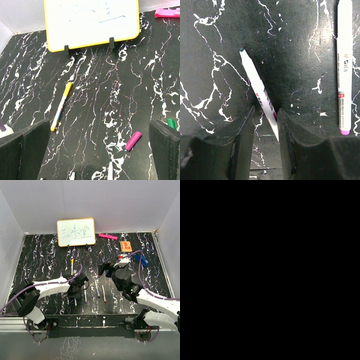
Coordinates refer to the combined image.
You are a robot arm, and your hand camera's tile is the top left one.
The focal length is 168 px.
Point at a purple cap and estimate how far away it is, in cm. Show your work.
Pixel: (133, 141)
Opposite edges: (126, 149), (139, 132)
Apparent span = √((139 - 126)² + (149 - 132)²) = 21 px
Physical span ≈ 4.2 cm
Distance = focal length × physical span / apparent span = 168 × 4.2 / 21 = 33.6 cm
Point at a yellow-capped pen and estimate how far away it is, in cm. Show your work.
Pixel: (62, 106)
Opposite edges: (52, 131), (70, 82)
Apparent span = √((70 - 52)² + (131 - 82)²) = 52 px
Physical span ≈ 14.1 cm
Distance = focal length × physical span / apparent span = 168 × 14.1 / 52 = 45.6 cm
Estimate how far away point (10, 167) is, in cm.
8.6
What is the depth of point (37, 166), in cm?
12.0
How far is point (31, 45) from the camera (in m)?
0.660
